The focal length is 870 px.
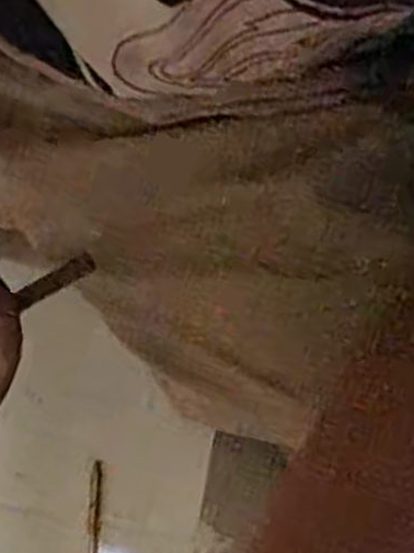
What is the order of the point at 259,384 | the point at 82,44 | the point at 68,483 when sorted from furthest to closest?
the point at 68,483, the point at 259,384, the point at 82,44

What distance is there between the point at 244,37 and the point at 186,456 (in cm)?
27.3

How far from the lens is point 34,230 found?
0.491m

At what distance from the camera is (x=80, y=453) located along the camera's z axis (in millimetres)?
550

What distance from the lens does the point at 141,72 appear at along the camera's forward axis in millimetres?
411

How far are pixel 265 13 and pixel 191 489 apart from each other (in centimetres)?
29.7

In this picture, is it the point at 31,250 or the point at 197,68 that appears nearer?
the point at 197,68

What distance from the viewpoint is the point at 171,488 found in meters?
0.546

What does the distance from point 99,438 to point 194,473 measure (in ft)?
0.215

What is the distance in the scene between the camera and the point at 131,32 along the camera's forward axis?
15.13 inches

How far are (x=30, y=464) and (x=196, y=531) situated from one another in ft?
0.378

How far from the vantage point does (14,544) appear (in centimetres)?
53.2

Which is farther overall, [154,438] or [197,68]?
[154,438]

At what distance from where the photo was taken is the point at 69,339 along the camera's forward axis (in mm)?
568

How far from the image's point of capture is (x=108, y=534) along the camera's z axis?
0.532 m

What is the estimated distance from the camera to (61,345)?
567 millimetres

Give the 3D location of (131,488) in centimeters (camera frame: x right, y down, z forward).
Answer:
(-4.8, 13.5, 54.5)

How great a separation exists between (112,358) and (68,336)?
0.105 feet

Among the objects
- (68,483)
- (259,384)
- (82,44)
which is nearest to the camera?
(82,44)

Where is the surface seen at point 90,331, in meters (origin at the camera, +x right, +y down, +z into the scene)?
(-0.076, 0.037, 0.570)

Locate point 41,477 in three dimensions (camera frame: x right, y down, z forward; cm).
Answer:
(-10.7, 12.9, 54.7)

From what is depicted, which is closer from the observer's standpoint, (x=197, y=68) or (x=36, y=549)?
(x=197, y=68)

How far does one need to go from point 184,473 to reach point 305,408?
0.370 feet
